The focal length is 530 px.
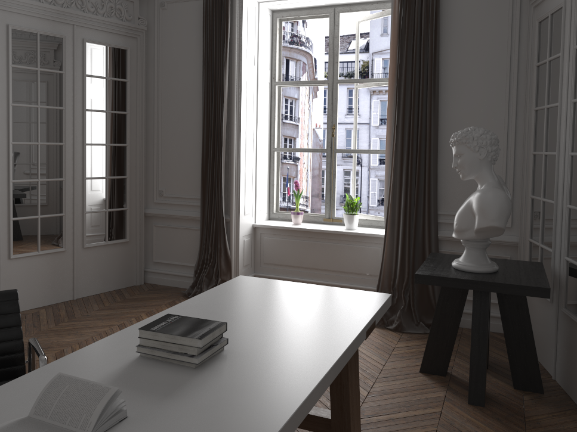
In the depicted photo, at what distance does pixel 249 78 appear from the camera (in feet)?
17.4

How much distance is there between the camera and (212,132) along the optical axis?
5266 mm

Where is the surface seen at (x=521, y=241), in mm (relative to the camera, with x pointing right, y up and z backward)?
(1856, -201, -4227)

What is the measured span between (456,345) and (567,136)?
1.79 metres

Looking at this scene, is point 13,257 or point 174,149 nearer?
point 13,257

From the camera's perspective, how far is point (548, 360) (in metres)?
3.72

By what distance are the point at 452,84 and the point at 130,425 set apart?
12.6 feet

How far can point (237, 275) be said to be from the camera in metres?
5.43

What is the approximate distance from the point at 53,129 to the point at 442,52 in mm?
3565

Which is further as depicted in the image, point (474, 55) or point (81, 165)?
point (81, 165)

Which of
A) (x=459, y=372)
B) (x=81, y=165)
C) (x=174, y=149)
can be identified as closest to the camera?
(x=459, y=372)

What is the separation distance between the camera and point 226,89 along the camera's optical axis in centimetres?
512

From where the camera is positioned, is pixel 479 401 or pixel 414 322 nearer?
pixel 479 401

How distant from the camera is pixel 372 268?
5244mm

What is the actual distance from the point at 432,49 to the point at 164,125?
286cm

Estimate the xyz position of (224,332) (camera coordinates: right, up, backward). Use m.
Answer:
(-0.26, -0.48, -2.20)

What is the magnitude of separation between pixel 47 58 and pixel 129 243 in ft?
6.60

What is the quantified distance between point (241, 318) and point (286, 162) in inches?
253

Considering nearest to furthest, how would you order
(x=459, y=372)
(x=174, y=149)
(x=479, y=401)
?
(x=479, y=401)
(x=459, y=372)
(x=174, y=149)

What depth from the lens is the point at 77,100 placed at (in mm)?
4969

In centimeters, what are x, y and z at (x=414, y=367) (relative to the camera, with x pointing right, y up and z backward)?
(87, -105, -376)

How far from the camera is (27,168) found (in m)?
4.68

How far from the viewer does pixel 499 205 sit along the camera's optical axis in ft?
10.1
